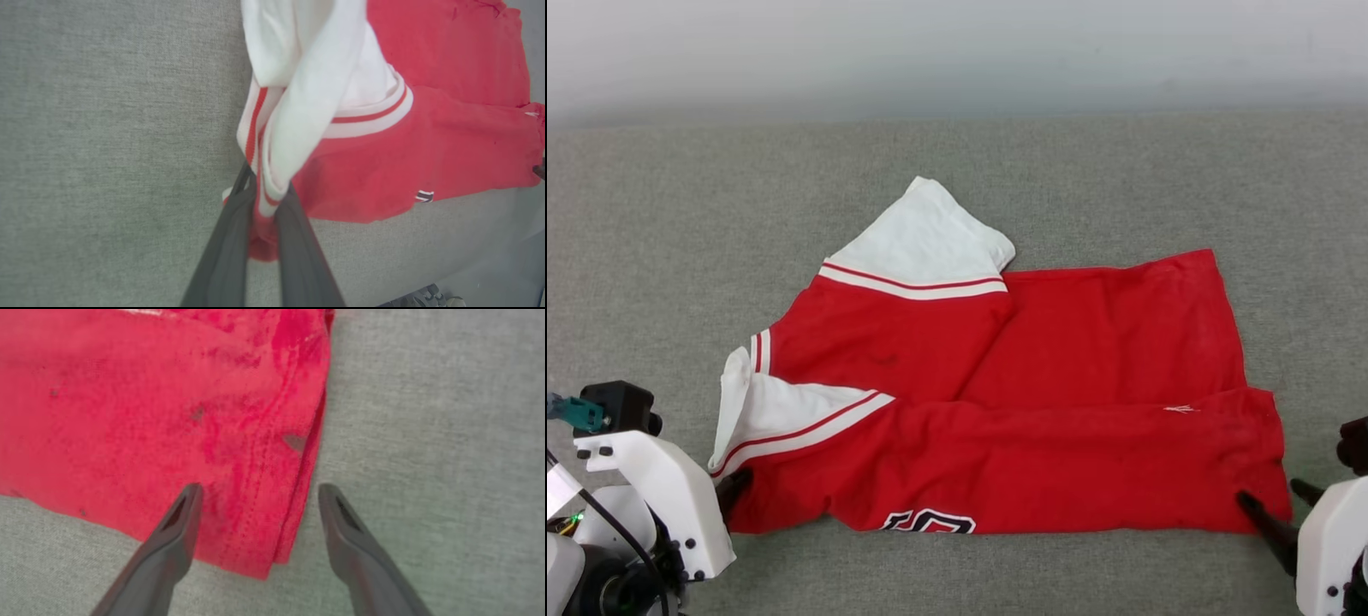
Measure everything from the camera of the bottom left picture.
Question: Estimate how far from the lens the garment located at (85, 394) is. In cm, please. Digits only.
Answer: 12.9

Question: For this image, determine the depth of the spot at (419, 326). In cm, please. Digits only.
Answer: 11.8

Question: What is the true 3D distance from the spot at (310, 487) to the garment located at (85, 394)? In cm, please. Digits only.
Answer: 10.9

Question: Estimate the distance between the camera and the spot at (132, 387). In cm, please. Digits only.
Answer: 12.4

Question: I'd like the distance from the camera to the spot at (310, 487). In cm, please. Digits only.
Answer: 11.5

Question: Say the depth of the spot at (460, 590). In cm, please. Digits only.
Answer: 10.5

